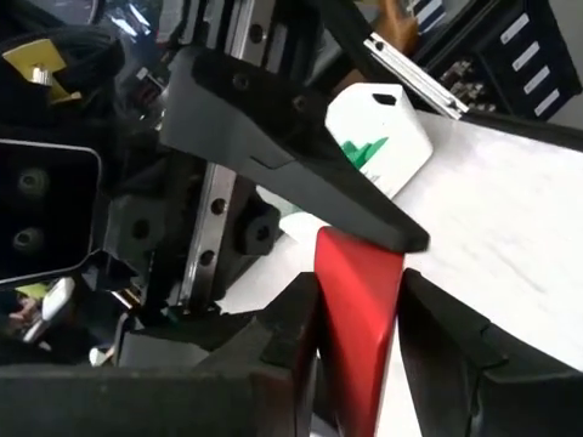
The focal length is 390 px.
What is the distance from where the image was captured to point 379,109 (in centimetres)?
48.6

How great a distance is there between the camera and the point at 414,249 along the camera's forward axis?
0.091m

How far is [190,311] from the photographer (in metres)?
0.152

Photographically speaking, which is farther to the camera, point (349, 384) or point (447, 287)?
point (447, 287)

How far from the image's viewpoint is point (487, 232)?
12.28 inches

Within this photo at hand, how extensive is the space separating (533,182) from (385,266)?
11.25 inches

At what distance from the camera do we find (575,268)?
0.245 m

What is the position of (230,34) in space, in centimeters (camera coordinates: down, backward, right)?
(-6.2, -13.4, -2.1)

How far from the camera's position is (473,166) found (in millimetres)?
371

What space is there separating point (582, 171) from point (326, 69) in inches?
15.35

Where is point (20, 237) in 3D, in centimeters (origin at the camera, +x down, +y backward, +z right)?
(0.6, -12.4, -8.4)

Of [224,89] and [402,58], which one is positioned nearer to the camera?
[224,89]

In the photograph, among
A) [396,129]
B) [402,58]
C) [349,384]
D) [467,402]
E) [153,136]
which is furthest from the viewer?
[402,58]

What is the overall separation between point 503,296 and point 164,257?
0.767ft

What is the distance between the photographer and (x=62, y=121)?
0.430 feet

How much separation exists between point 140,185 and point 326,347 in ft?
0.286

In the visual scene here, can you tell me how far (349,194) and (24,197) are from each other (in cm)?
9.9

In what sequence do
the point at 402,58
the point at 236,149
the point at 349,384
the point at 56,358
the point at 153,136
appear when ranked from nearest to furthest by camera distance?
the point at 349,384 < the point at 236,149 < the point at 153,136 < the point at 402,58 < the point at 56,358

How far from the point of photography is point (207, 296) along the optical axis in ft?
0.509

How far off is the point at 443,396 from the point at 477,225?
28.7cm

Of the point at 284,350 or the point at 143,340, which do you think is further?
the point at 143,340

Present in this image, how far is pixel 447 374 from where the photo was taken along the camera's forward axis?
67 mm

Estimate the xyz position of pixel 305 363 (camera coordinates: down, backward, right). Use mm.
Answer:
(27, -73, 3)
